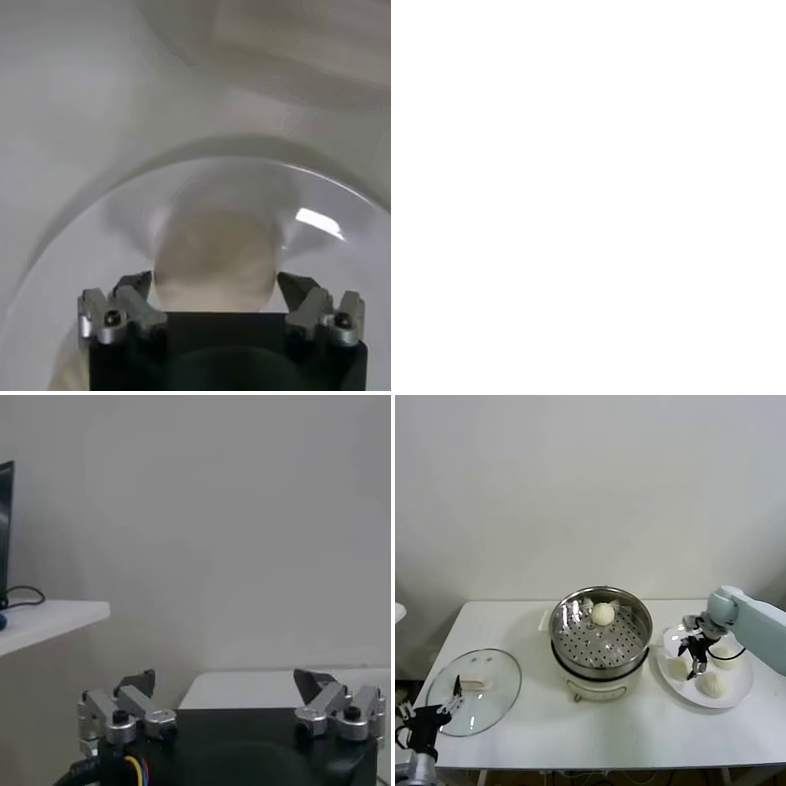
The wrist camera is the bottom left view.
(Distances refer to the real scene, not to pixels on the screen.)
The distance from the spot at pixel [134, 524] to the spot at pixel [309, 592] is 15 in.
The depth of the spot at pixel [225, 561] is 27 in.
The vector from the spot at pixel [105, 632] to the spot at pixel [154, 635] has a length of 5 in.
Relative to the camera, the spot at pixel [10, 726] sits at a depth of 36 in.
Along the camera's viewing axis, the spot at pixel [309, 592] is 26 in out.
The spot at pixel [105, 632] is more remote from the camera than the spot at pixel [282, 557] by 5 in.
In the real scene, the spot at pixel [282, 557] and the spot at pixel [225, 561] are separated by 4 in, point to point.
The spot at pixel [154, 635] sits 30 in from the camera.
